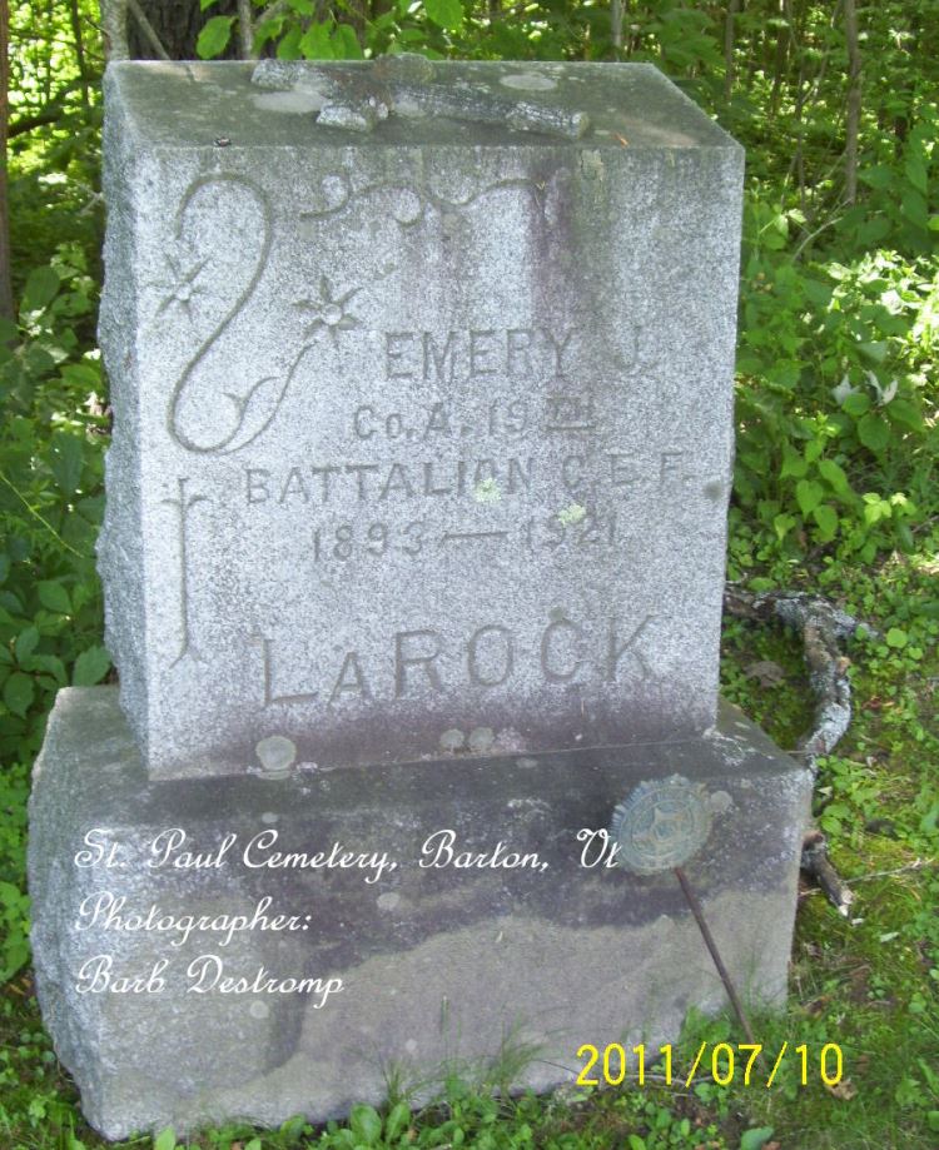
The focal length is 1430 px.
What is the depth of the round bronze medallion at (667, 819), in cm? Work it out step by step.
Endpoints: (610, 825), (711, 824)
Real size ≈ 18.3 cm
Size in pixels = √((711 − 610)² + (825 − 824)²) = 101 px
Depth = focal length × real size ÷ size in pixels = 1430 × 18.3 ÷ 101 = 259.1 cm
